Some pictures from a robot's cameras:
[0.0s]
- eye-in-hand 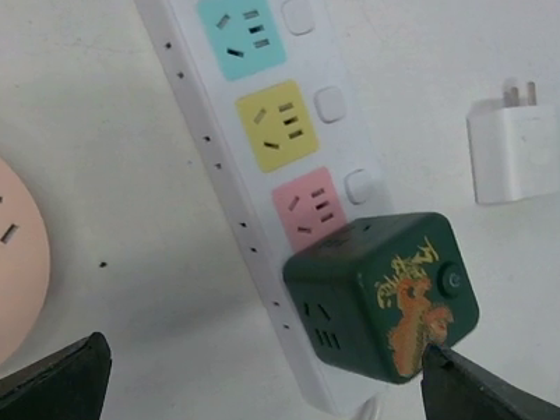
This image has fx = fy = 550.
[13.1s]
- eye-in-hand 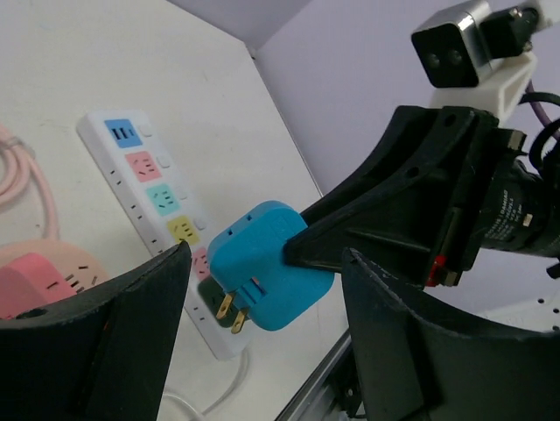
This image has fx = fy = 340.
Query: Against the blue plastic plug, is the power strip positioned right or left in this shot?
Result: Left
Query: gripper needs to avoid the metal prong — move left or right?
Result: Right
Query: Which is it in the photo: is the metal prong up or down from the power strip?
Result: Down
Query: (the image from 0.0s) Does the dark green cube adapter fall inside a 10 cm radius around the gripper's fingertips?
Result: Yep
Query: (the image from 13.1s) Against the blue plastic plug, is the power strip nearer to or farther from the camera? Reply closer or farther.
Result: Farther
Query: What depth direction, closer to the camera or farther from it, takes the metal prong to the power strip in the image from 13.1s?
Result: Farther
